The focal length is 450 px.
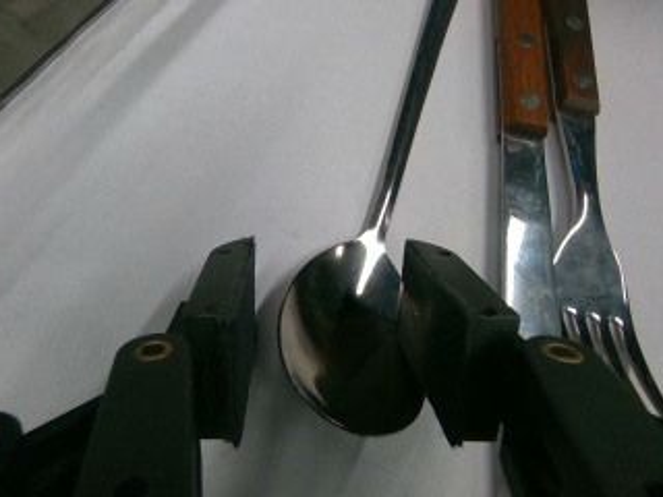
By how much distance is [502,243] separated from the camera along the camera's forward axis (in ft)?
0.42

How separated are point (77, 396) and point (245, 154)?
0.08m

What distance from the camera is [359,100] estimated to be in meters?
0.14

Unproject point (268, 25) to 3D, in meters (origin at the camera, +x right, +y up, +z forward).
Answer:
(-0.021, 0.075, 0.149)

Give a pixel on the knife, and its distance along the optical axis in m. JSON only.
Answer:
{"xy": [521, 208], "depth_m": 0.132}

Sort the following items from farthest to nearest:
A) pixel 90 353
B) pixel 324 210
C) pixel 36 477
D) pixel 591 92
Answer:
pixel 591 92 → pixel 324 210 → pixel 90 353 → pixel 36 477

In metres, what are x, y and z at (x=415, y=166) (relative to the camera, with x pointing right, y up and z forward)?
(0.025, 0.024, 0.137)

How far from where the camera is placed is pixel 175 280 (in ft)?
0.36

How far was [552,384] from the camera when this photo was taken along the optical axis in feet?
0.20

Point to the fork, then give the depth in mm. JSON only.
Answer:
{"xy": [589, 257], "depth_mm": 130}

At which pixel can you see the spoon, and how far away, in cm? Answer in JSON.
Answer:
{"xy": [351, 346], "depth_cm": 9.0}

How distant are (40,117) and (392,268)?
0.11 metres

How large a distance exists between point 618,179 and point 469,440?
0.378ft

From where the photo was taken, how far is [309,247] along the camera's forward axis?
0.395 ft

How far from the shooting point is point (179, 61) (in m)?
0.14

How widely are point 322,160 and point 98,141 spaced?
6.4cm

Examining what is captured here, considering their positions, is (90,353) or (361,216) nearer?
(90,353)

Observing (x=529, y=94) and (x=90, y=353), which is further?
(x=529, y=94)

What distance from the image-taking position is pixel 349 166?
0.13 m

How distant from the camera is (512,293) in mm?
122
